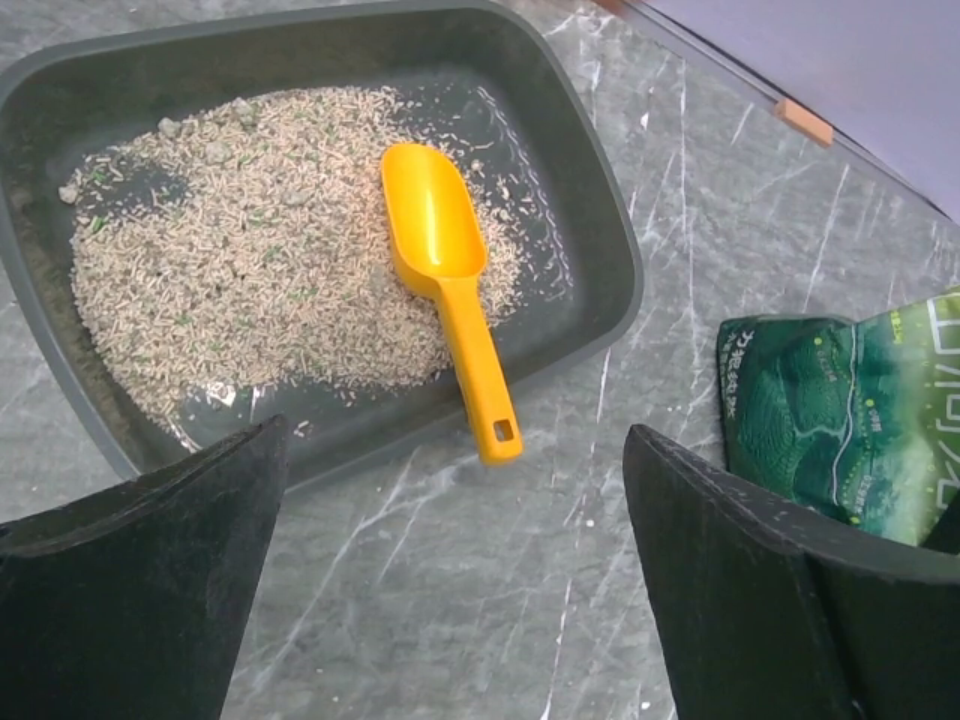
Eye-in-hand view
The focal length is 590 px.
Laterally, the scoop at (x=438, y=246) lies away from the gripper tips by 0.021 m left.
Along where the gripper points, the separation between its tips and the litter box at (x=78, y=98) is 0.223 m.
Along where the gripper points, the separation between its tips and the green bag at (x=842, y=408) is 0.163 m.
For the fingers to line up with the green bag, the hand should shift 0.265 m right.
The lateral correction needed for the litter box is to the left.
